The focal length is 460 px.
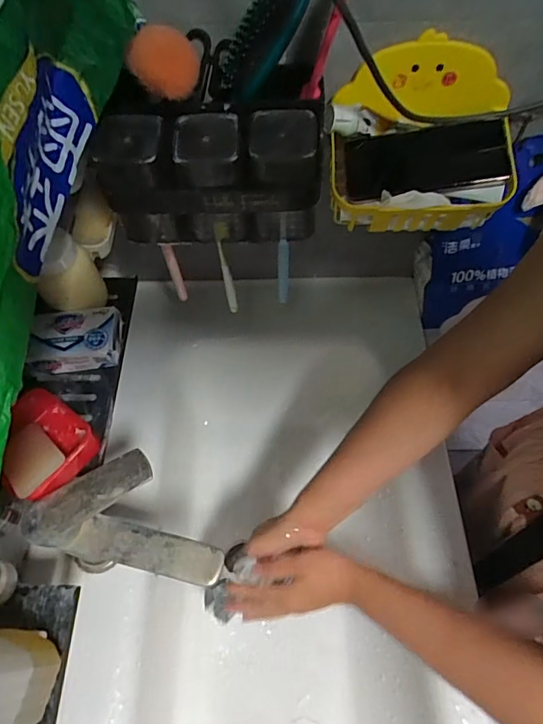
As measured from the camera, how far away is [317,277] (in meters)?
0.742

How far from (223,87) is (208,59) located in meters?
0.064

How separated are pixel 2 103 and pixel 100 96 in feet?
0.369

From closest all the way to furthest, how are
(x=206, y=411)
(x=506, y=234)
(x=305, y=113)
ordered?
(x=305, y=113), (x=506, y=234), (x=206, y=411)

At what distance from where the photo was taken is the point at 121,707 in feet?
1.585

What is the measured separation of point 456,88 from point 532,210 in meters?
0.189

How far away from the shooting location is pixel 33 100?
10.85 inches

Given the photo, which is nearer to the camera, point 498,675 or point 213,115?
point 498,675

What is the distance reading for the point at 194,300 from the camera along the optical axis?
2.429 feet

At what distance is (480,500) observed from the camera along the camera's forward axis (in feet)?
2.004

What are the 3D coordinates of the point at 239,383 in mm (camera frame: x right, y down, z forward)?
(-51, 34, 738)

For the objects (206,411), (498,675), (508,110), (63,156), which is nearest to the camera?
(63,156)

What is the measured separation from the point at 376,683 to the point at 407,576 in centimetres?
13.0

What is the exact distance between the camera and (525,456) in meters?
0.514

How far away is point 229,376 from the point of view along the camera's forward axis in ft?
2.403

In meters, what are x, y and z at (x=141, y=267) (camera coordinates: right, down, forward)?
(-0.205, -0.149, 0.727)

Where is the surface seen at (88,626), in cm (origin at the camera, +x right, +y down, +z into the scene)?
(-19.7, 28.4, 49.7)

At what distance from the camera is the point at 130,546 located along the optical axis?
1.383ft

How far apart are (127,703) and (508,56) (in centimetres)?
78.4

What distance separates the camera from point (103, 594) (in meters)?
0.519

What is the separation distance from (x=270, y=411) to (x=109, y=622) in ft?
1.206

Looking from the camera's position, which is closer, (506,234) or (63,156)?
(63,156)
